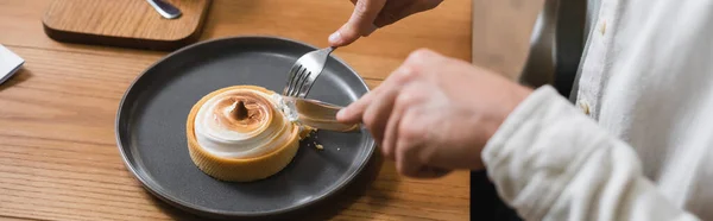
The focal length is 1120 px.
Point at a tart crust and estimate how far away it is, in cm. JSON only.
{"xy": [241, 164], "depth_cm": 93.7}
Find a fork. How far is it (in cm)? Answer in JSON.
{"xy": [305, 73], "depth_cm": 101.6}
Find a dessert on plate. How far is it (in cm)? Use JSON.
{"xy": [243, 133], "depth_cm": 95.2}
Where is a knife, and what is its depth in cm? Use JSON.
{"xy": [317, 114], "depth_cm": 96.3}
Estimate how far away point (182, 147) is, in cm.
98.4
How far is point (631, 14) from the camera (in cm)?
86.7
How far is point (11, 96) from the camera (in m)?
1.023
